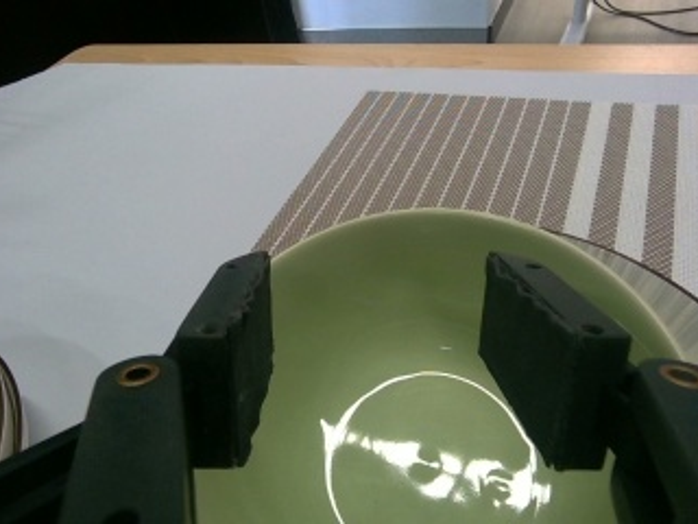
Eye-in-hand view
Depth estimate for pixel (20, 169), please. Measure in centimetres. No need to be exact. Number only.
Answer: 38
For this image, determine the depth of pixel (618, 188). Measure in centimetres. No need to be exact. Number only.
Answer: 24
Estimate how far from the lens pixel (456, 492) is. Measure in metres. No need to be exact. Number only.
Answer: 0.16
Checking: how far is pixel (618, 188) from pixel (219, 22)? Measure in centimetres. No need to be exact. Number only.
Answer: 146
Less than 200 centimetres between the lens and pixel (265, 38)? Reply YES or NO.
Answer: YES
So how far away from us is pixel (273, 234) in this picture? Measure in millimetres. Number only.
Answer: 268
